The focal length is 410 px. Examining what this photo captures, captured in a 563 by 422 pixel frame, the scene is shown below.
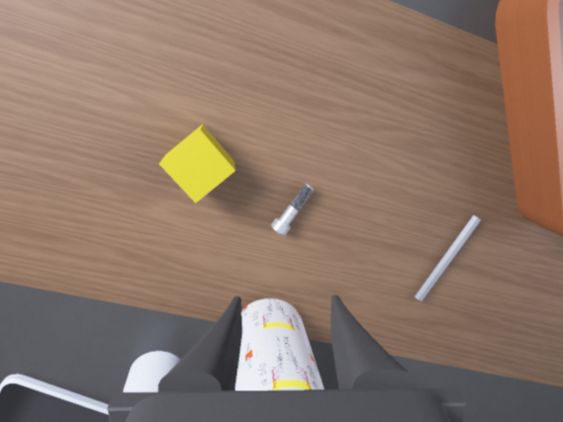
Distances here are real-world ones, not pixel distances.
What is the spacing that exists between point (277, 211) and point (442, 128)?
130 mm

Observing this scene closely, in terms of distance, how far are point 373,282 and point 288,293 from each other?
6.6cm

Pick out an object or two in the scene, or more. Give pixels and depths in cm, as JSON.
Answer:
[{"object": "phone", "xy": [42, 417], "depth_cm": 30.5}, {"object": "can", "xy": [275, 349], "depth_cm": 24.7}, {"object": "block", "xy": [198, 163], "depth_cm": 24.1}, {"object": "bolt", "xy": [292, 211], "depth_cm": 28.0}]

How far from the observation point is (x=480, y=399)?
369 millimetres

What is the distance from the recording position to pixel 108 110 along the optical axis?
25.5 cm

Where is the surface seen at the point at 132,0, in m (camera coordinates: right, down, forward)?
(-0.086, -0.121, 0.239)

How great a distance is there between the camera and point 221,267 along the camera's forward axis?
0.296 metres

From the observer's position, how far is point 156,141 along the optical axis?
264 mm

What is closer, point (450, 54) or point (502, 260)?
point (450, 54)

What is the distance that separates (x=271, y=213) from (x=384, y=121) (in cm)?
10.0

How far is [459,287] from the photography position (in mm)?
329

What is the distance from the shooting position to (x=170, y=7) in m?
0.242

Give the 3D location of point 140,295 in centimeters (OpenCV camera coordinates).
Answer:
(-9.9, 6.0, 29.5)

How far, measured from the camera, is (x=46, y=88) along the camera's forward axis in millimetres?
247

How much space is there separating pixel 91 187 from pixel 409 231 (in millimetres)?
223

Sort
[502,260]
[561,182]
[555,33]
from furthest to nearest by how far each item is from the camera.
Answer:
[502,260] → [561,182] → [555,33]

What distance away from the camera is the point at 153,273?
291 millimetres

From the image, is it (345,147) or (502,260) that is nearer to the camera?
(345,147)
